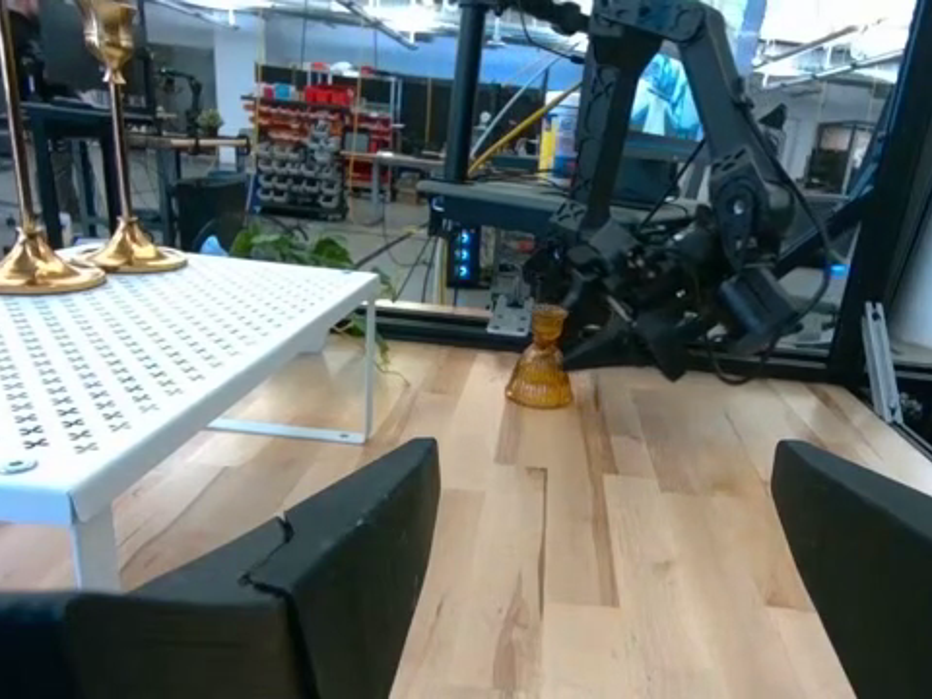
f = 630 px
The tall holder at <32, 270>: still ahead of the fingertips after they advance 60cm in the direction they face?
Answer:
no
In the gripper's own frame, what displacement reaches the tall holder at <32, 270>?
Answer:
In the gripper frame, the offset from the fingertips to the tall holder at <32, 270> is 33.5cm to the left, 2.7cm down and 28.4cm forward.
